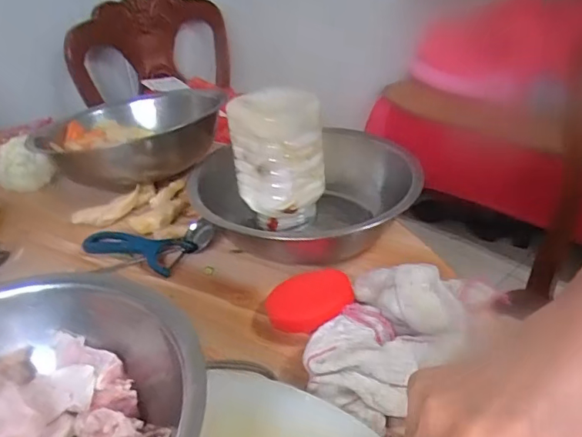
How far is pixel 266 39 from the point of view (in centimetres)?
124.0

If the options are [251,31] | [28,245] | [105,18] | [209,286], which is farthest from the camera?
[251,31]

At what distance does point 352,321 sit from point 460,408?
0.791 feet

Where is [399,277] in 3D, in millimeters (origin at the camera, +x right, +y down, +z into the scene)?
(99, 54, 469)

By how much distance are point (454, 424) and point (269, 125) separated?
417 mm

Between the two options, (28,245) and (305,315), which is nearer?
(305,315)

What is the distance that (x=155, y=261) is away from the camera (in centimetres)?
60.8

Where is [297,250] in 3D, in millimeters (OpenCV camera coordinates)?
(8, 37, 589)

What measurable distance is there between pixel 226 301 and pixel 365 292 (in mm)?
150

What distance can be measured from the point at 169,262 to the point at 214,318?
0.119 metres

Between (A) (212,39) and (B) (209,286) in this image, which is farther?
(A) (212,39)

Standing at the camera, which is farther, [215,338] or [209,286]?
[209,286]

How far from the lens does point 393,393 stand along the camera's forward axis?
400 millimetres

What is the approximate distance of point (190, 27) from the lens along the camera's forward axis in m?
1.206

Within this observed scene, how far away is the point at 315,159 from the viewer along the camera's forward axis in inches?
24.39

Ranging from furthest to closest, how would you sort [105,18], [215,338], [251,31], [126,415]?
[251,31]
[105,18]
[215,338]
[126,415]

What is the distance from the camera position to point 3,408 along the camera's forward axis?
1.145ft

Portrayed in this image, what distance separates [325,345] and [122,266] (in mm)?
289

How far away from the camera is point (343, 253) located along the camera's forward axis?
59.4 centimetres

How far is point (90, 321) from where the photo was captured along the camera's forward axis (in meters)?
0.424

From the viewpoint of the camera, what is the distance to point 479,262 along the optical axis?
5.491 feet

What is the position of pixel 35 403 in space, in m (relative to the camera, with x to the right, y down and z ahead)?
(-0.186, 0.135, 0.372)

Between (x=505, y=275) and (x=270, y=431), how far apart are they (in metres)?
1.435
